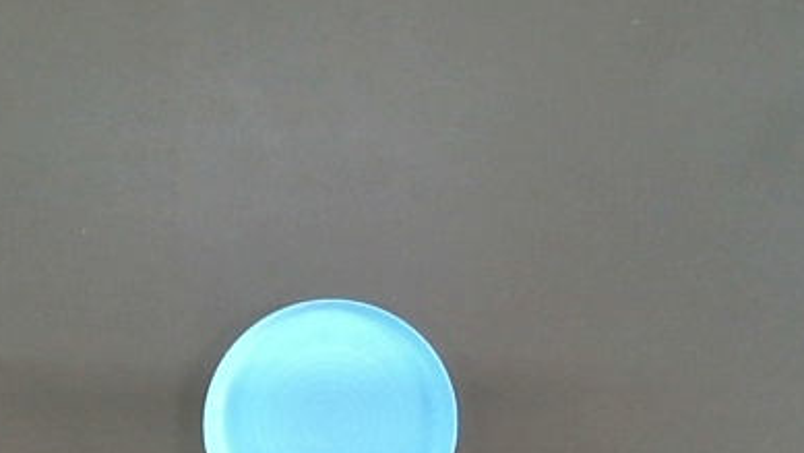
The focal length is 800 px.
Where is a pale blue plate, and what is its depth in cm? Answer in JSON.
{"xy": [329, 410], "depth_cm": 58.9}
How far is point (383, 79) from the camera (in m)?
0.570
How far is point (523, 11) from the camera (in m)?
0.567
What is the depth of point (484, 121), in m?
0.575
